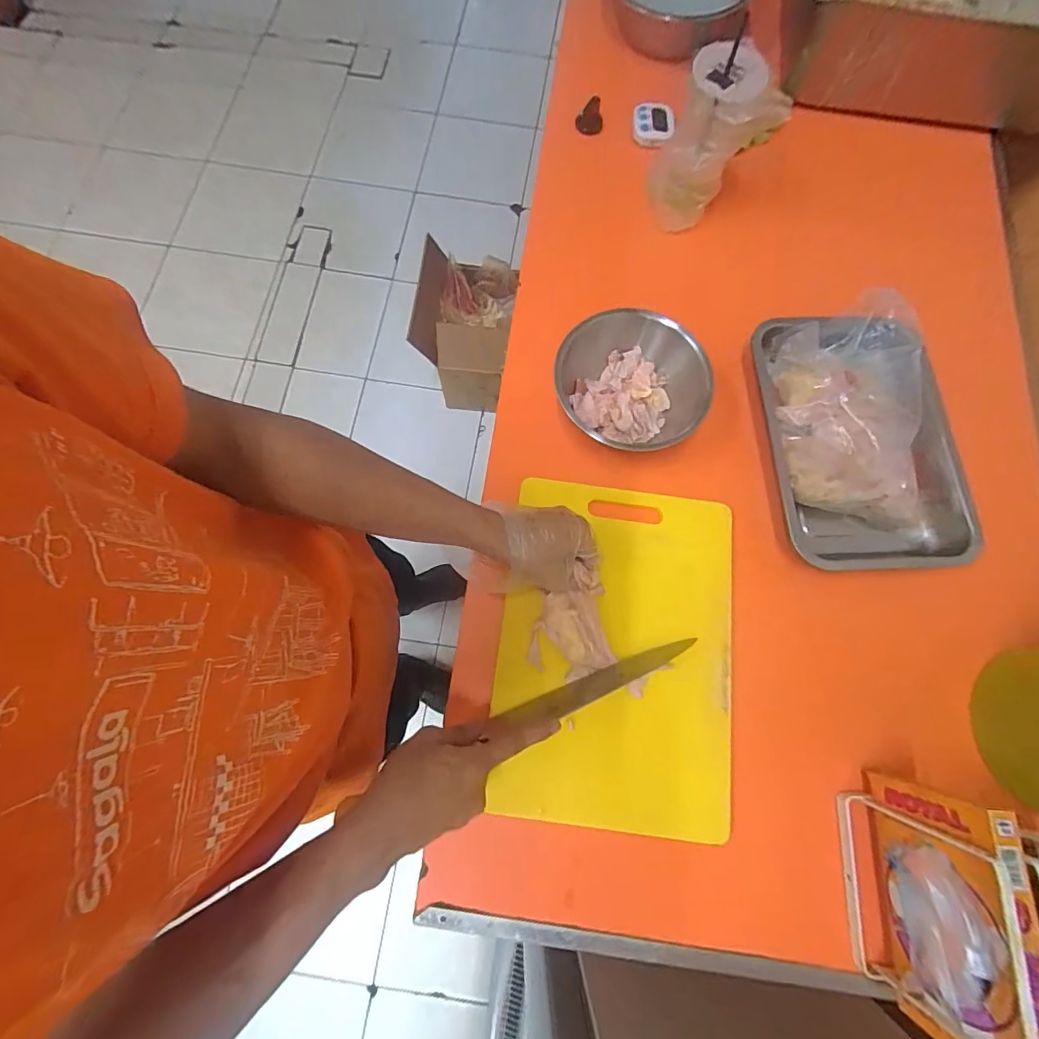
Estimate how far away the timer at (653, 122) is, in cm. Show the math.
Endpoints: (653, 102), (653, 147)
Real size ≈ 6.7 cm
Size in pixels = 147 - 102 = 45 px
Focal length ≈ 460 px
Distance from the camera = focal length · real size / size in pixels = 460 · 6.7 / 45 = 68.5 cm
